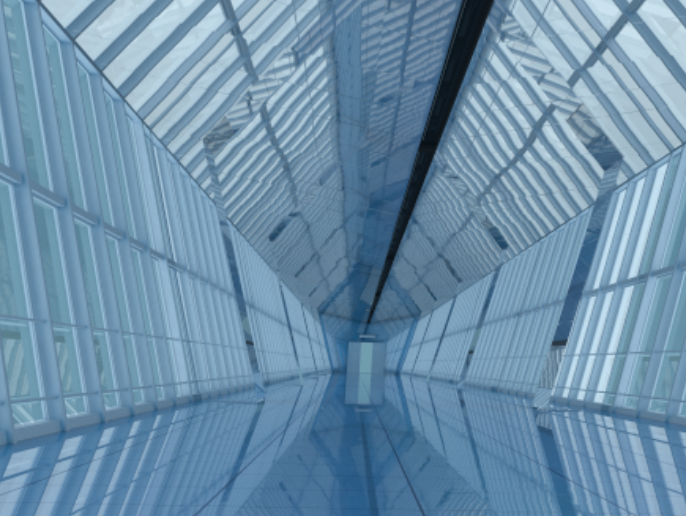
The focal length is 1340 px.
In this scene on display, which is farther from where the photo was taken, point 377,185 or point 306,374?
point 306,374

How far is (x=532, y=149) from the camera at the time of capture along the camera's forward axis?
2098 centimetres

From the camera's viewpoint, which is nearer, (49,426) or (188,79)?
(49,426)

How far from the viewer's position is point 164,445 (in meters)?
11.4

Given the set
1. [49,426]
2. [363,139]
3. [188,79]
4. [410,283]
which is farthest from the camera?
[410,283]

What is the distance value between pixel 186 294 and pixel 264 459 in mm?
13976

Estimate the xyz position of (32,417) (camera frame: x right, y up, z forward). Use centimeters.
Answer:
(-502, -240, 2421)

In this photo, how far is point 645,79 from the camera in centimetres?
1616

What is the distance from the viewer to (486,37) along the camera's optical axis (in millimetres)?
12440

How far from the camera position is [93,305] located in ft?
90.7

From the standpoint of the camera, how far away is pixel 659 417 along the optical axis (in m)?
19.7

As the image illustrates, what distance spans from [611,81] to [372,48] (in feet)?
11.9

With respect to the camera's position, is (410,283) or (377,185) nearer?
(377,185)

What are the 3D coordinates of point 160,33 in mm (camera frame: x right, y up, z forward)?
(-2138, 2579, 15741)

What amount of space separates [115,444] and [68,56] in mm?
7457

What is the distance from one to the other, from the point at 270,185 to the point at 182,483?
824 inches

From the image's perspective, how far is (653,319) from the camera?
1457 inches

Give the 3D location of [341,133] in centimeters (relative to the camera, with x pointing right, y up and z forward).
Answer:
(-3, 179, 1973)

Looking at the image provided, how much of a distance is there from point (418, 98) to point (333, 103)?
6.46 ft

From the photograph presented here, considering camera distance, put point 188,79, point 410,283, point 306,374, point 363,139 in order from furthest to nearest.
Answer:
point 306,374 → point 410,283 → point 363,139 → point 188,79

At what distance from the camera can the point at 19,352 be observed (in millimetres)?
24307

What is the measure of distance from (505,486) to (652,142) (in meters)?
15.2

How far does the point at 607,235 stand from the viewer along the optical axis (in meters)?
23.8
